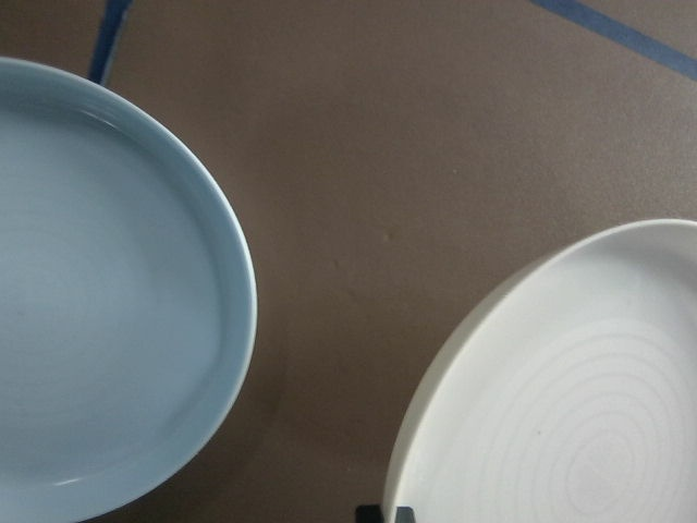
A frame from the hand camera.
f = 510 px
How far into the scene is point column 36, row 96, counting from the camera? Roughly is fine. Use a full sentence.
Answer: Relative to the camera, point column 36, row 96 sits at a depth of 0.20 m.
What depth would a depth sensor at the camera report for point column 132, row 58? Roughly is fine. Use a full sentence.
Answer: As far as I can tell, point column 132, row 58 is 0.21 m from the camera.
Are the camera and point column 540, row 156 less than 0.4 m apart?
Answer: yes
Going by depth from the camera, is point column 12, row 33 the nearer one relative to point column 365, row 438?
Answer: yes
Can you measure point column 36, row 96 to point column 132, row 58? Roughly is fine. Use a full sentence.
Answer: Measured point to point, point column 36, row 96 and point column 132, row 58 are 0.04 m apart.
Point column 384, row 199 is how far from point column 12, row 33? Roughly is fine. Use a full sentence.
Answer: The real-world distance between point column 12, row 33 and point column 384, row 199 is approximately 0.17 m.
